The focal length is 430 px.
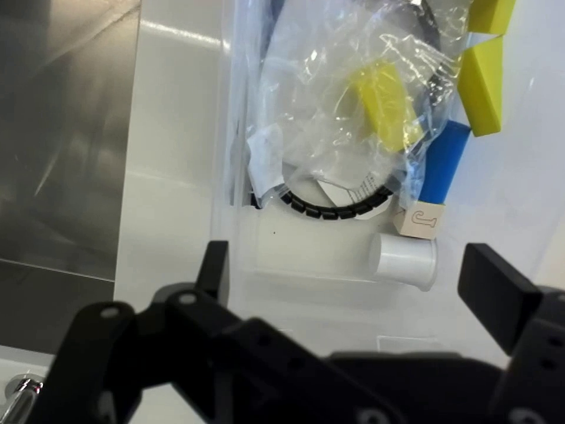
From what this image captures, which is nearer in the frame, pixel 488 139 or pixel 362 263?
pixel 488 139

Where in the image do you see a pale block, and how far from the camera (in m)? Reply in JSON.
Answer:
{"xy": [426, 220], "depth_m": 0.343}

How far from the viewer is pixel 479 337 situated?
0.441m

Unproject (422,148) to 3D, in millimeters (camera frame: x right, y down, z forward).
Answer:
(102, -46, 322)

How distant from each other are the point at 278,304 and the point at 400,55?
0.245 metres

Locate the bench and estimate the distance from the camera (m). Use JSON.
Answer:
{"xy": [170, 176], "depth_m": 0.361}

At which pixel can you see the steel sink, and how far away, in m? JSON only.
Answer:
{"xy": [53, 88], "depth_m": 0.494}

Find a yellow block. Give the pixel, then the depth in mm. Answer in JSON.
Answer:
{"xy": [383, 105], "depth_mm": 305}

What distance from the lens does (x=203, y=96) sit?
1.092 feet

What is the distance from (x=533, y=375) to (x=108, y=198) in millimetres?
543

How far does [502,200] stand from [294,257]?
18.4 centimetres

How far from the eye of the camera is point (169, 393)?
1.528 ft

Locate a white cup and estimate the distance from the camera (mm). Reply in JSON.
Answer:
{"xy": [404, 260], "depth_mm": 351}

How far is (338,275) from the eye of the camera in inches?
15.98

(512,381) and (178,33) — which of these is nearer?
(512,381)

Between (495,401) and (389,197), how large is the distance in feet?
0.972

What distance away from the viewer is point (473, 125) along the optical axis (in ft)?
1.034

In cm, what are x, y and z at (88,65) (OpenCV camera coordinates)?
(-22.2, -16.8, 48.4)

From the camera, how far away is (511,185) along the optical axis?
37.0cm

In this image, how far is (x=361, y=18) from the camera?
0.293m

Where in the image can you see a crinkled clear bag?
[341,77]

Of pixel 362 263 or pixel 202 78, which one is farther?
pixel 362 263

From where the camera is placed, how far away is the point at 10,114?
0.506 m
